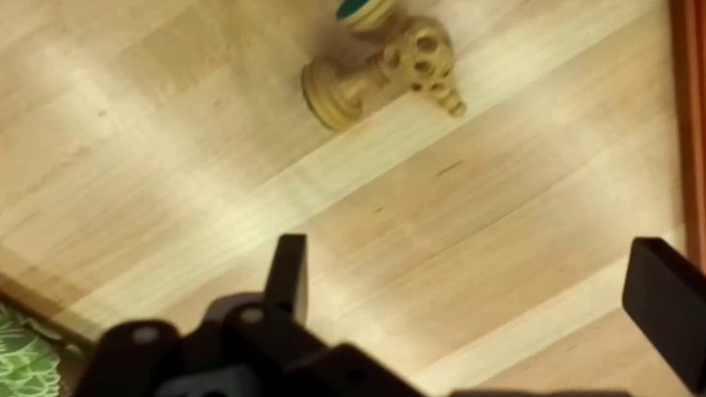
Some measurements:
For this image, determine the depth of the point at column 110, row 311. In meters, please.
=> 0.282 meters
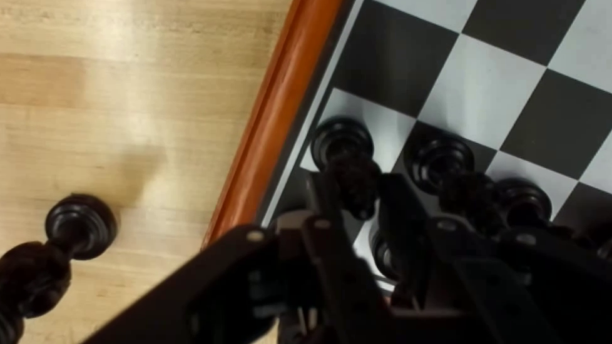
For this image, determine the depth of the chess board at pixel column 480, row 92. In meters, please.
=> 0.200 meters
